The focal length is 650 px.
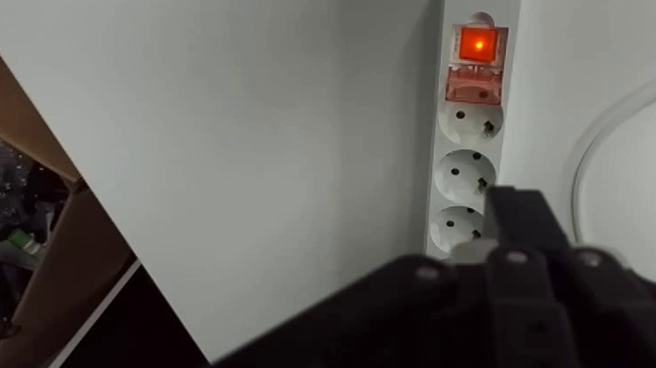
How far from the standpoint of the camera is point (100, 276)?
113.4 cm

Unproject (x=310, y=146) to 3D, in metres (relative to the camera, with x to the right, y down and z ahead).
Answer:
(-0.012, -0.027, 0.475)

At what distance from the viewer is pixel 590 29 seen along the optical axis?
0.389m

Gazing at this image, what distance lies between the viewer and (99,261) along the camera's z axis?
3.580 ft

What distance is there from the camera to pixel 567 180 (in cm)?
44.0

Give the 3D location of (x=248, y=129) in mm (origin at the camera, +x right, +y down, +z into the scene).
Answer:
(-57, -40, 480)

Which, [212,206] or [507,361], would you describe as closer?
[507,361]

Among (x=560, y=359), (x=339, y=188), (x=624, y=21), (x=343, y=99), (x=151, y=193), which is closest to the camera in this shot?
(x=560, y=359)

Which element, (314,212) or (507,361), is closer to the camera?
(507,361)

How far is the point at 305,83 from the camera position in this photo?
0.452m

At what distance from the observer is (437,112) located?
0.399 metres

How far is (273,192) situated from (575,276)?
392 mm

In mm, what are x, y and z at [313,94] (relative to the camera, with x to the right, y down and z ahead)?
(-10, -63, 455)

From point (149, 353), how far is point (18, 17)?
30.48 inches

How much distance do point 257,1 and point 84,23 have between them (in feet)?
0.417

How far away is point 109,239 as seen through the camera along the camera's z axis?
1061 mm

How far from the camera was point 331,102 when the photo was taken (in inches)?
17.89

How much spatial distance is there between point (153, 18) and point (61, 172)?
44.1 cm

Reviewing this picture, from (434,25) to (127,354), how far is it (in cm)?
89.6

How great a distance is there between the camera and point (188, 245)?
0.542 meters

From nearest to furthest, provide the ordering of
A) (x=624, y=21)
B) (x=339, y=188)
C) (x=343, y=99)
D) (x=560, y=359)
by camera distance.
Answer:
(x=560, y=359) → (x=624, y=21) → (x=343, y=99) → (x=339, y=188)
